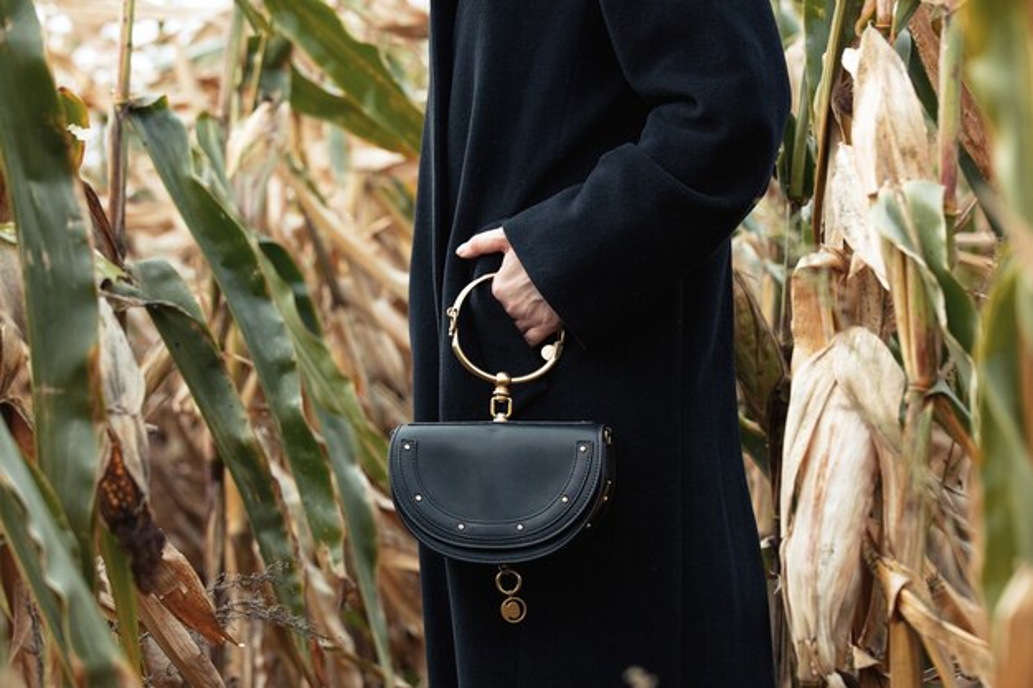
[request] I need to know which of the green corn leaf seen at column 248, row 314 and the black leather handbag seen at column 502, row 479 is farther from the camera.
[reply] The green corn leaf sits farther back.
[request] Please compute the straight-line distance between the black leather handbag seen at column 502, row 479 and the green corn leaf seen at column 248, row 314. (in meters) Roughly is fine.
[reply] Around 0.47m.
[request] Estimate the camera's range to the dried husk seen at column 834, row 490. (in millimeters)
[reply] I'd say 1636mm.
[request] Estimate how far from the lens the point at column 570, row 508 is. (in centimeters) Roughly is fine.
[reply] Close to 156cm.
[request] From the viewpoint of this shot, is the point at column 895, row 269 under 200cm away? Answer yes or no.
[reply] Yes
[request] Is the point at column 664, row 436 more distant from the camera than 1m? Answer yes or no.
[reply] Yes
